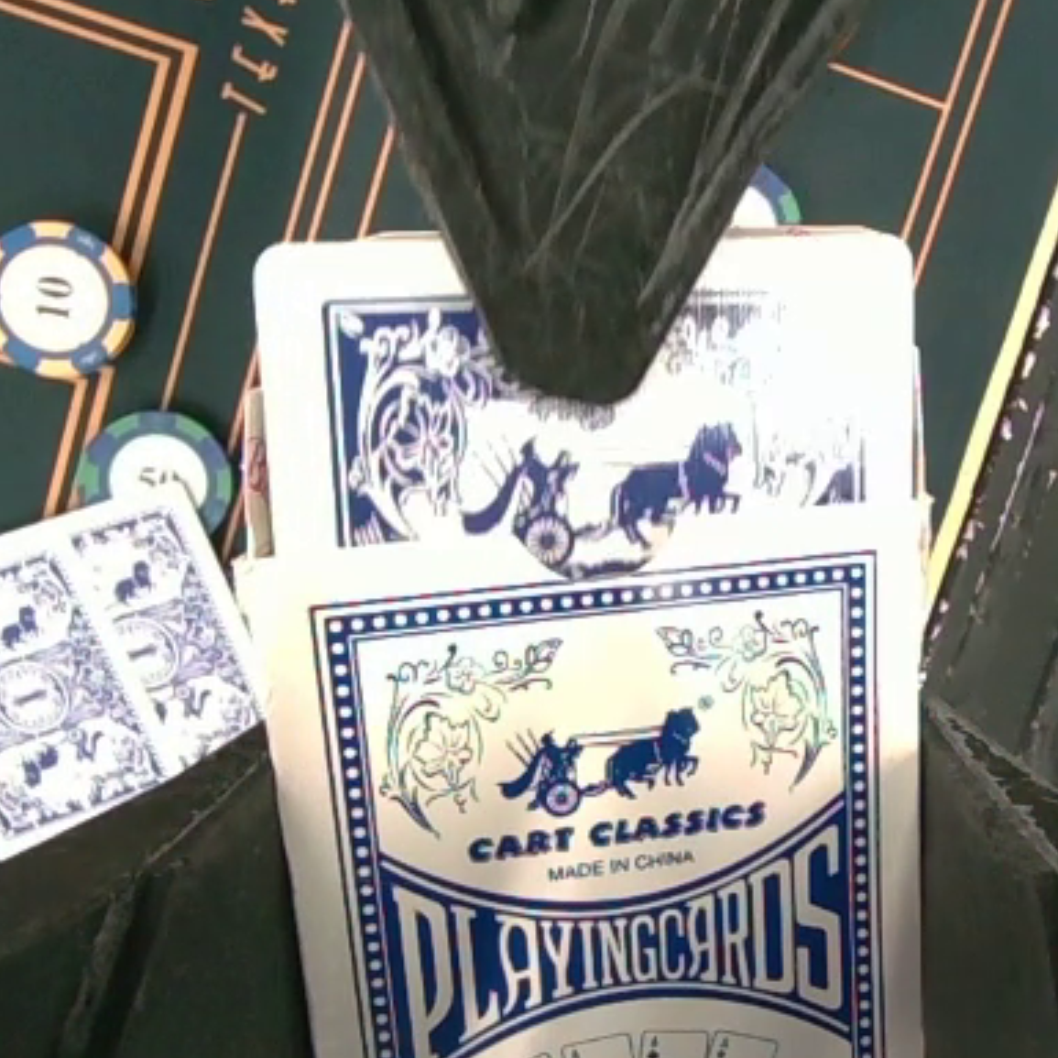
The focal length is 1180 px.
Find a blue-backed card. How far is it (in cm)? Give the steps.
Location: (427, 452)
Edge pixels: (269, 409), (912, 401)
Size in pixels = √((912 - 269)² + (409 - 401)²) = 643 px
True size ≈ 6.1 cm
Depth = focal length × true size / size in pixels = 1180 × 6.1 / 643 = 11.2 cm
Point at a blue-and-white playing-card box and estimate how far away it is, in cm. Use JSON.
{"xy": [597, 759], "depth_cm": 11.5}
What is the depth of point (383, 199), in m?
0.333
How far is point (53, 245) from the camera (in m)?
0.309
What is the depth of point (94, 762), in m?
0.344
